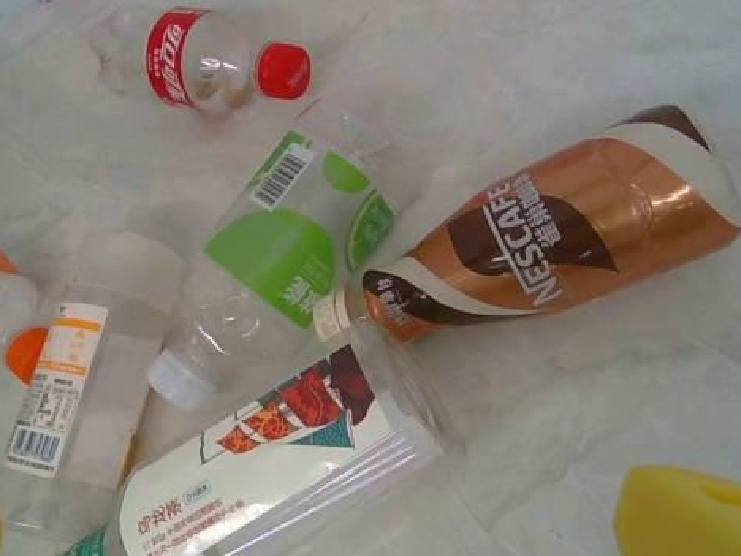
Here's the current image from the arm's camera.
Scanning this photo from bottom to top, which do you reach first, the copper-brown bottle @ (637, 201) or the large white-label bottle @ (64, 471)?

the large white-label bottle

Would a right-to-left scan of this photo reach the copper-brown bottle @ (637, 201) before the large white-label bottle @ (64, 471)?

yes

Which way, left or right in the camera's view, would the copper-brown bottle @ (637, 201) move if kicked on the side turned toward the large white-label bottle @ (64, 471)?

right

